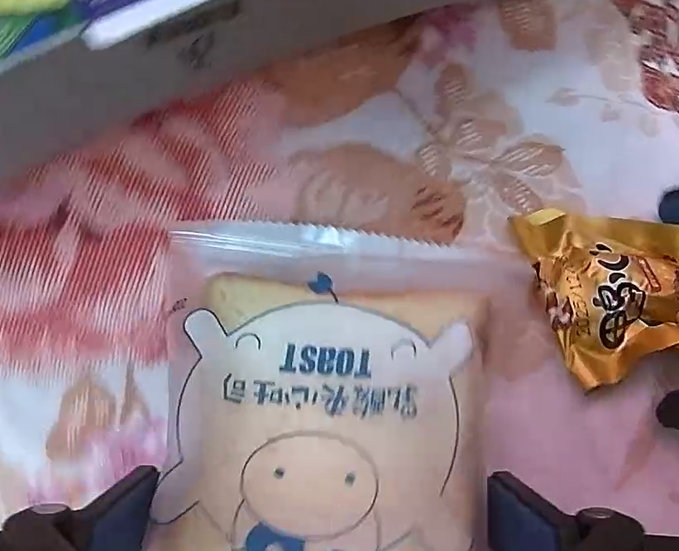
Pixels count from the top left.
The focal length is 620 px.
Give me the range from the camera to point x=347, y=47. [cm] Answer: approximately 18.7cm
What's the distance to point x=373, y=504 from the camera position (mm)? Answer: approximately 121mm
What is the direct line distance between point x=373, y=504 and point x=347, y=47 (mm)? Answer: approximately 136mm
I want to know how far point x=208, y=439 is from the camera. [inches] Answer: approximately 5.1in
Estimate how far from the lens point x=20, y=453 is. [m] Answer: approximately 0.157m
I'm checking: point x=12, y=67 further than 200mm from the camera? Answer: no
